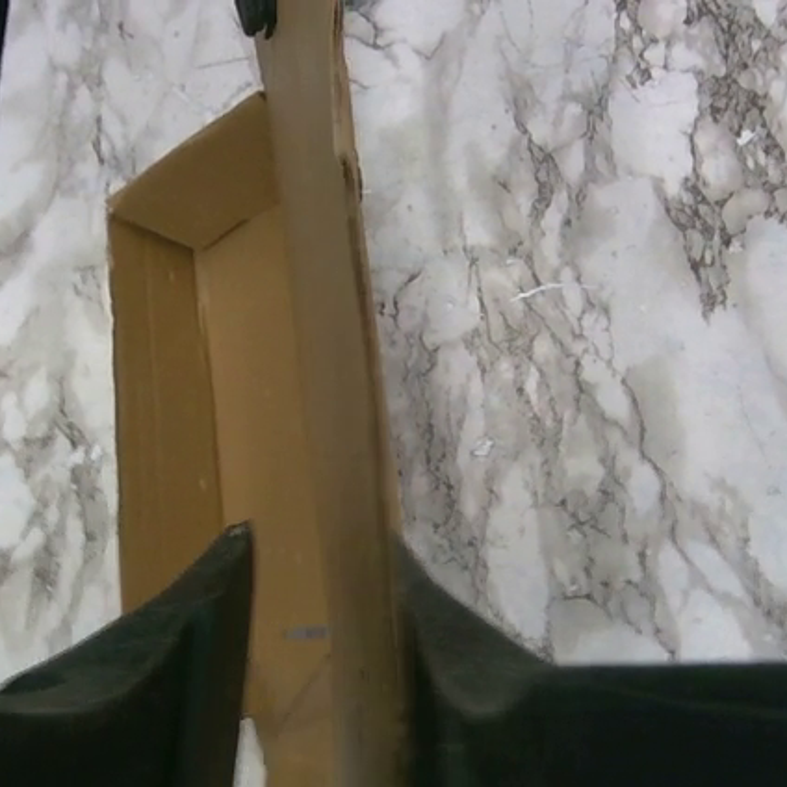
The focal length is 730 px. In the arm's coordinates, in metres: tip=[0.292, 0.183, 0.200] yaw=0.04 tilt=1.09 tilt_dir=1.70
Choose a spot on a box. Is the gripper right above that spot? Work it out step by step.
Box: at (249, 394)
Spot straight below the gripper: (389, 569)
Offset right in the image ≈ -0.053 m
Offset up in the image ≈ 0.071 m
Image right, in the arm's axes = (cos(yaw), sin(yaw)) = (cos(0.04), sin(0.04)) = (0.999, 0.040)
Image up, in the arm's axes = (-sin(yaw), cos(yaw)) = (-0.040, 0.999)
Move = offset right * image right + offset up * image up = -0.053 * (0.999, 0.040) + 0.071 * (-0.040, 0.999) = (-0.056, 0.069) m
Target = tip + move = (0.292, 0.183) + (-0.056, 0.069) = (0.236, 0.252) m
Length of the move = sqrt((-0.056)^2 + 0.069^2) = 0.089 m
Lined up (within 0.02 m)? 0.089 >= 0.02, so no
